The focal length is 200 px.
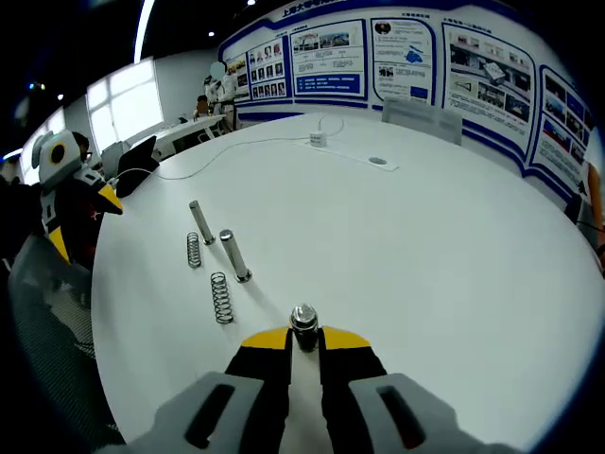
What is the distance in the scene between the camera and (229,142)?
0.627 metres

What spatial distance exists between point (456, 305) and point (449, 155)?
0.572 m

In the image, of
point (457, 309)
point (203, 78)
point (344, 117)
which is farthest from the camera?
point (203, 78)

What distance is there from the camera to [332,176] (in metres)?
0.348

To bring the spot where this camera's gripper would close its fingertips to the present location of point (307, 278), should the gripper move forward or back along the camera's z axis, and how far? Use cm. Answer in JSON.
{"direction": "forward", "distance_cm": 6.1}

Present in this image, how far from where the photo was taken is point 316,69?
1.917 meters

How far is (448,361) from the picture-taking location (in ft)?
0.352

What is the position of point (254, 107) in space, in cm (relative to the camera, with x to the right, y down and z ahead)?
(-97.1, -240.0, 313.4)

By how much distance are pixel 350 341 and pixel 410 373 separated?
8.6cm

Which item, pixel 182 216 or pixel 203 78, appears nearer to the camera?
pixel 182 216

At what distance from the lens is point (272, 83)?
2.520 metres

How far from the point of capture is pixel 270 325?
0.496 feet

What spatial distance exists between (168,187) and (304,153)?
13.37 inches

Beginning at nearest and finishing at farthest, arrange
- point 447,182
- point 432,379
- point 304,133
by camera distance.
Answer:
point 432,379, point 447,182, point 304,133

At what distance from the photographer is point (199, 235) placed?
0.242 metres

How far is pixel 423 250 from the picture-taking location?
0.203 m

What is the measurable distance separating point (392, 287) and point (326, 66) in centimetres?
267.5

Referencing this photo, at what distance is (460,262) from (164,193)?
21.53 inches

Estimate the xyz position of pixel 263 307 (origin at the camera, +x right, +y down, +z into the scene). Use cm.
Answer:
(-3.8, 6.5, 16.4)

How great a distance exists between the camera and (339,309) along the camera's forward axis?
0.523 ft

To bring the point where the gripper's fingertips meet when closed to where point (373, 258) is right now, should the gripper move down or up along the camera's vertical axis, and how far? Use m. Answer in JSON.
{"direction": "up", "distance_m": 0.036}

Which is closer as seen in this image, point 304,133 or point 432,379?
point 432,379

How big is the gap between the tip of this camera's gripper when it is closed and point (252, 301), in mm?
68

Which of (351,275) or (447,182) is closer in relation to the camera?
(351,275)

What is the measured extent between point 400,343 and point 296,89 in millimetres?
3093

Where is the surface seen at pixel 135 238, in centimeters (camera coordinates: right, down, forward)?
(-29.0, 0.8, 24.7)

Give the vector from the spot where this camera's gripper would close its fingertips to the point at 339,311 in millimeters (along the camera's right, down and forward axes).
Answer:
(24, 4, 33)
